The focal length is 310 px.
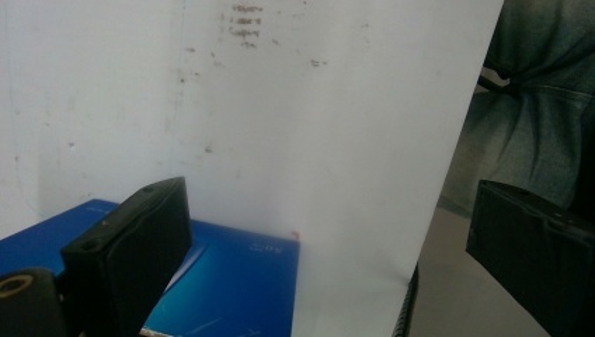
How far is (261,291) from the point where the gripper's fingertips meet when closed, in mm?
176

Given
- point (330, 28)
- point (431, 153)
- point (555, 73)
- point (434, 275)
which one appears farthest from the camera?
point (434, 275)

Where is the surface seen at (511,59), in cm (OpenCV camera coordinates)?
(30.4, -15.5, 42.9)

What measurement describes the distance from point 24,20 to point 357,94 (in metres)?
0.343

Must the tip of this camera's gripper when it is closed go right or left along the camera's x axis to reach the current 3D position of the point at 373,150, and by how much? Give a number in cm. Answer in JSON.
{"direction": "right", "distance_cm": 7.1}

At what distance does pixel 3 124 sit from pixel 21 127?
0.065 ft

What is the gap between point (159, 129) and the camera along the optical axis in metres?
0.327

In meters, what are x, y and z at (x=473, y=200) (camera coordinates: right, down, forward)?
(0.263, 0.046, 0.453)

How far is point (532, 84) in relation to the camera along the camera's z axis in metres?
0.435

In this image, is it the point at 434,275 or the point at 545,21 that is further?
the point at 434,275

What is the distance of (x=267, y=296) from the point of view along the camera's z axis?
24.9 centimetres

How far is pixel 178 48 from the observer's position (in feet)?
1.002

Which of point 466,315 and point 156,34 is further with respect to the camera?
point 466,315

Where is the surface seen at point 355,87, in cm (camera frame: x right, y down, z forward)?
(5.9, -8.2, 30.8)

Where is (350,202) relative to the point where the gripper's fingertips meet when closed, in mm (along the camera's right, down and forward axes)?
(48, 30, 225)

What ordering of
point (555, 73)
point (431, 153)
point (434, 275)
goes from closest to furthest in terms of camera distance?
point (431, 153) < point (555, 73) < point (434, 275)

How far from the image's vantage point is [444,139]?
31.9 centimetres

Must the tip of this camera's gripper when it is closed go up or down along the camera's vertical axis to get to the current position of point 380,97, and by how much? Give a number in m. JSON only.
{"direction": "up", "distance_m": 0.080}

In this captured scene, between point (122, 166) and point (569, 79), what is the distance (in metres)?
0.562

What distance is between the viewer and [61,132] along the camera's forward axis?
1.091ft

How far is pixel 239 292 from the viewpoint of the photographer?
0.811ft

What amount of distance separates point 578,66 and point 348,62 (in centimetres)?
31.9

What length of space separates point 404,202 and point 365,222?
4.8cm

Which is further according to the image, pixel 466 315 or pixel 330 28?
pixel 466 315

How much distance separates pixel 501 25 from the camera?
395 mm

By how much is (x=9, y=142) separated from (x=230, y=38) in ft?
0.910

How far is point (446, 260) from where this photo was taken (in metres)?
1.073
